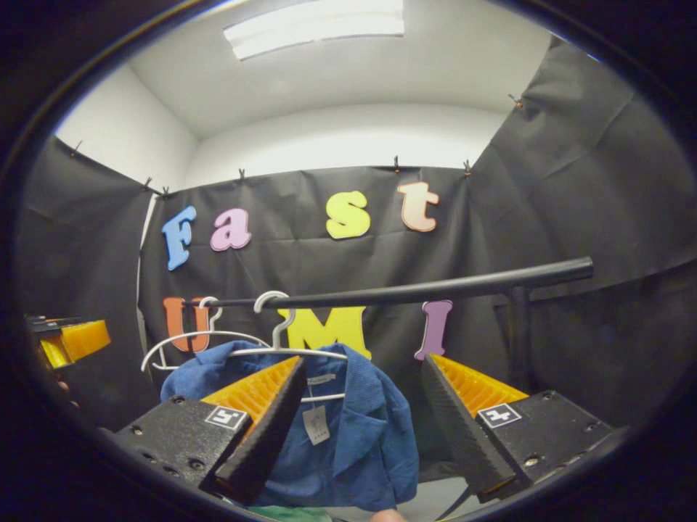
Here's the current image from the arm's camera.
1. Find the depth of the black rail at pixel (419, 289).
18.9cm.
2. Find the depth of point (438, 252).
88.0cm.
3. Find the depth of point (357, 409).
23.8cm.
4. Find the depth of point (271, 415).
7.9cm.
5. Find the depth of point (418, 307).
84.7cm.
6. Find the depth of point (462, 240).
88.8cm.
